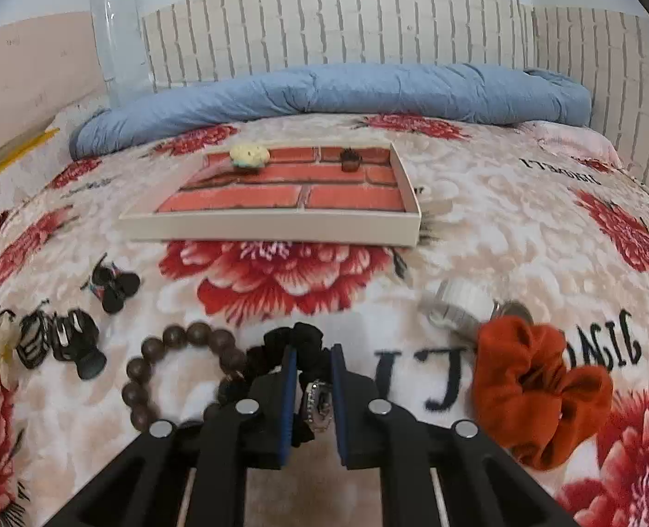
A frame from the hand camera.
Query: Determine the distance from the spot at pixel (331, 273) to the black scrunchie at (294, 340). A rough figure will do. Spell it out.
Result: thirteen centimetres
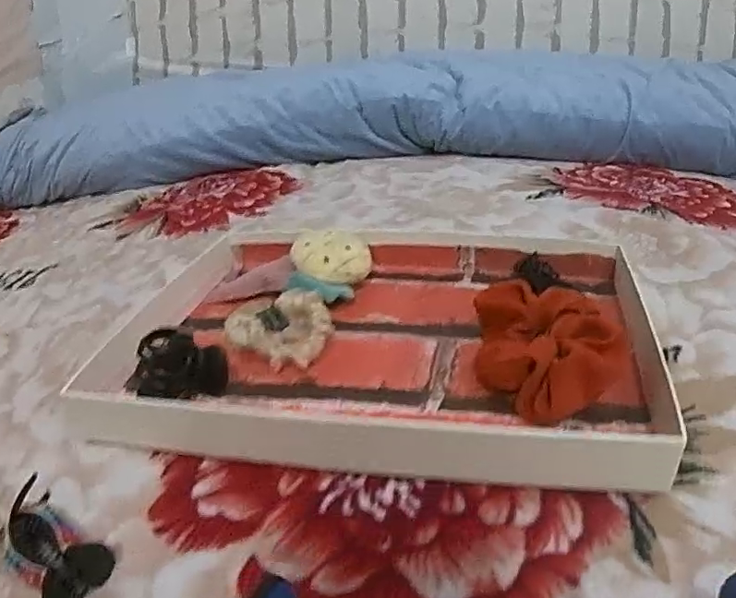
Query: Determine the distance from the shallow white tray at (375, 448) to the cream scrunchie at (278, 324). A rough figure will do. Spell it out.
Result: thirteen centimetres
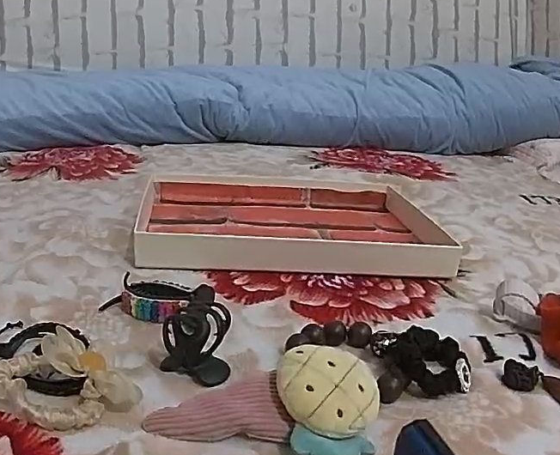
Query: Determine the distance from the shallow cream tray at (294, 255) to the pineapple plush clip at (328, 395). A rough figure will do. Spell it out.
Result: twenty-four centimetres
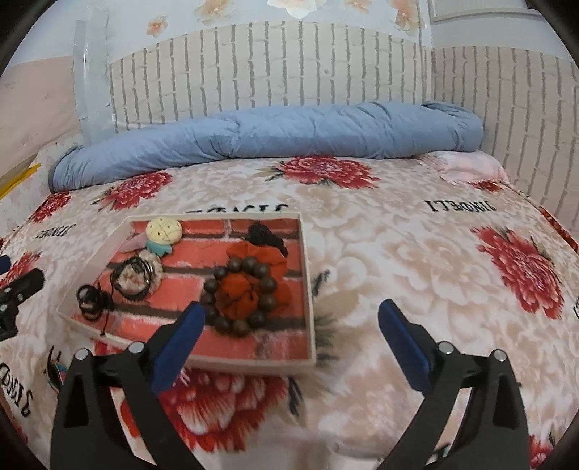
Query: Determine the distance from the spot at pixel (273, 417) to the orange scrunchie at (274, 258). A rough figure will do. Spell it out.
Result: seventeen centimetres
